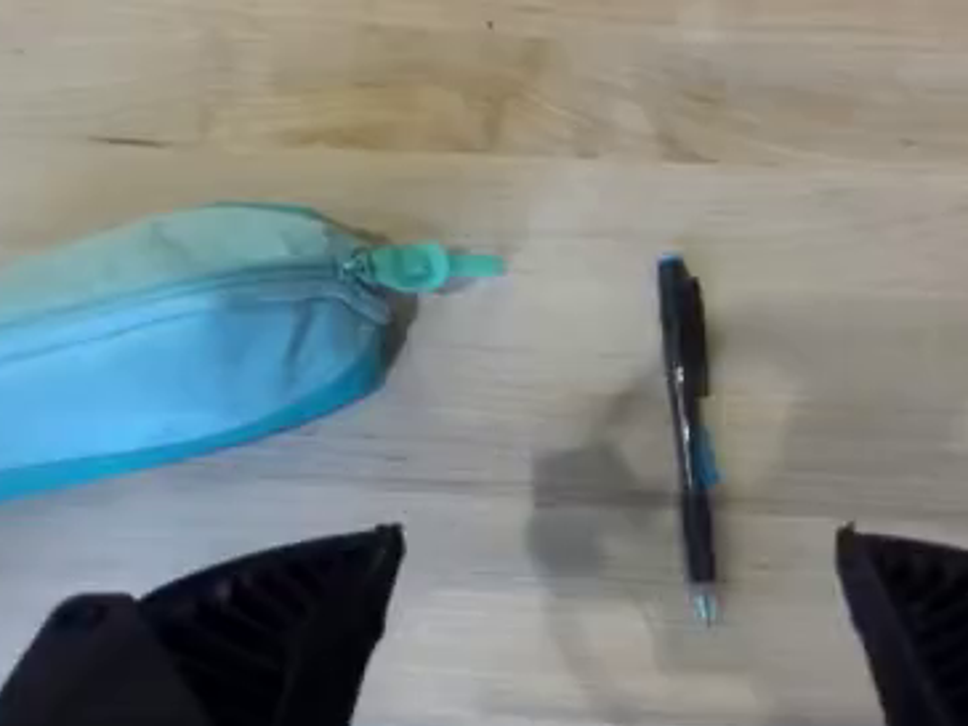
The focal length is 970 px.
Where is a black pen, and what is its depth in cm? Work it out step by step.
Position in the image: (684, 437)
Edges: (676, 255), (708, 621)
Apparent span = sqrt((708 - 676)**2 + (621 - 255)**2) = 367 px
Physical span ~ 14.6 cm
Distance from the camera = focal length * physical span / apparent span = 970 * 14.6 / 367 = 38.6 cm
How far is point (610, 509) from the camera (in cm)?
39.5
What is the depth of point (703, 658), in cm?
39.7
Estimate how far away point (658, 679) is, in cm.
39.9
